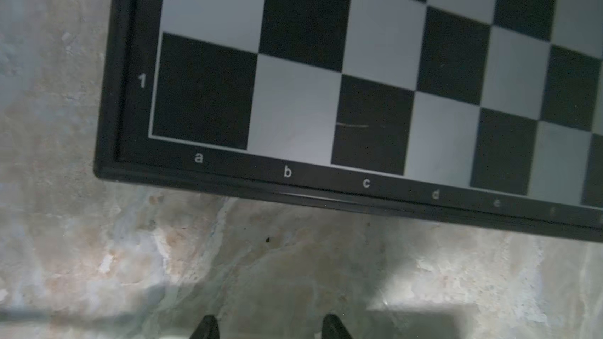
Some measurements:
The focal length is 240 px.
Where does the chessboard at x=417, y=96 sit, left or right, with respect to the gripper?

right

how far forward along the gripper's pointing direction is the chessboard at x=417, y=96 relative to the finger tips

approximately 54 mm

